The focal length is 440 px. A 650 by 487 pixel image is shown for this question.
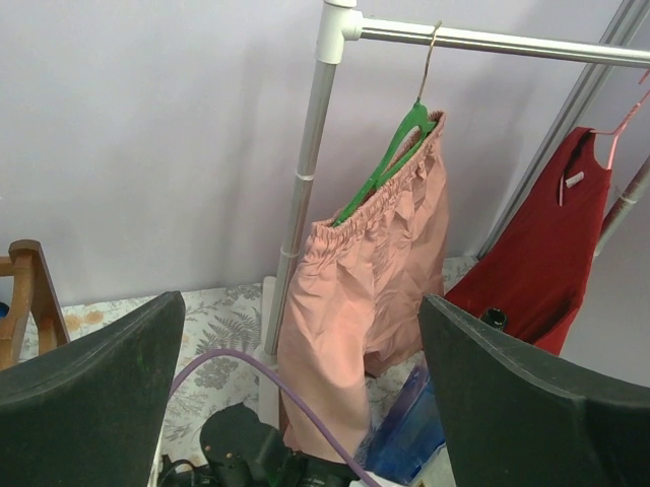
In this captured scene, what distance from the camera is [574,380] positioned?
0.256 feet

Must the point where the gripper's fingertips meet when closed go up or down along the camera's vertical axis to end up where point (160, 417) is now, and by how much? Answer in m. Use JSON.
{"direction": "down", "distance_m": 0.031}

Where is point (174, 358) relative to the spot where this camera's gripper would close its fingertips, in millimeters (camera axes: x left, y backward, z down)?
(41, 11, 17)

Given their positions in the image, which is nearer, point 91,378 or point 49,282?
point 91,378

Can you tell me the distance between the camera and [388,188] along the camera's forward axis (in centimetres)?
48.5

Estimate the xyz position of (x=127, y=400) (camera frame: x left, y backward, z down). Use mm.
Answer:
(47, -102, 37)

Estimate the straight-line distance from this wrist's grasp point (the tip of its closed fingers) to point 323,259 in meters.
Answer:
0.240

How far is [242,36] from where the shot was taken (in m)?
0.556

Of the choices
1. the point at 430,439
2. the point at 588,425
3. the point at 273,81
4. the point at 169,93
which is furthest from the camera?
the point at 273,81

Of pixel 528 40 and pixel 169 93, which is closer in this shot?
pixel 528 40

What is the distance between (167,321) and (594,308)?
0.939 metres

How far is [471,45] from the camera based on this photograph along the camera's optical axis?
426mm

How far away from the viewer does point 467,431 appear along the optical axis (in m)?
0.107

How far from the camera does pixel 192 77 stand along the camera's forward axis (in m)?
0.566

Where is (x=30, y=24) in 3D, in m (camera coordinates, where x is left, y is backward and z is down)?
(0.321, -0.463, -0.239)

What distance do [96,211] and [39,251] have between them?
0.567 feet

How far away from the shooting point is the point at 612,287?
828 mm

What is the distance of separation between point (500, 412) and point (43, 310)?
588mm

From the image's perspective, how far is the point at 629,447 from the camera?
55mm

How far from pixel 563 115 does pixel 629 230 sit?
0.252 m

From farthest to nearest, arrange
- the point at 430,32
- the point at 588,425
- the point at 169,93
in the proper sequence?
1. the point at 169,93
2. the point at 430,32
3. the point at 588,425

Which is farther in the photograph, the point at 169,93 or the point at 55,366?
the point at 169,93

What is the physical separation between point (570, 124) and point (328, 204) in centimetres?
49.7

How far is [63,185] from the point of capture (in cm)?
59.3

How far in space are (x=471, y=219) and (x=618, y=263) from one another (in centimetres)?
29.1

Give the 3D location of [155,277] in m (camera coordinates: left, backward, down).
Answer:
(0.303, -0.768, 0.061)

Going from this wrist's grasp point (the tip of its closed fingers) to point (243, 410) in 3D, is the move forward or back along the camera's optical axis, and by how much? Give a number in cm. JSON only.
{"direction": "forward", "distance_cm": 25.1}
